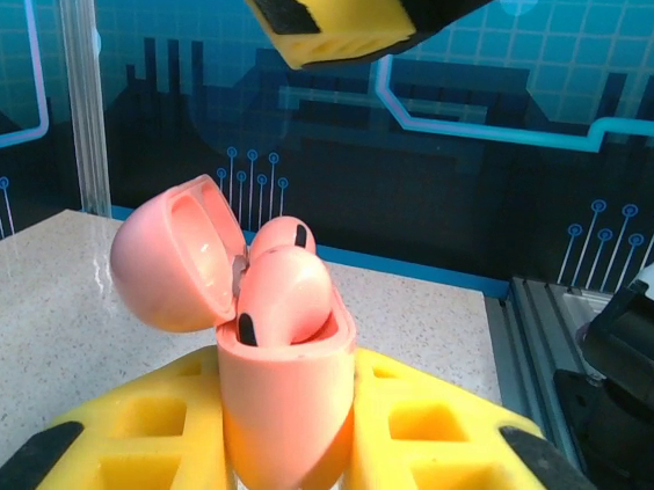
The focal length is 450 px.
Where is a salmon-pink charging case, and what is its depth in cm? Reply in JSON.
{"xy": [179, 249], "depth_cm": 5.8}
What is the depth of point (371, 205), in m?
0.703
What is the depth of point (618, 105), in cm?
55.8
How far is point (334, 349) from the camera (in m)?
0.061
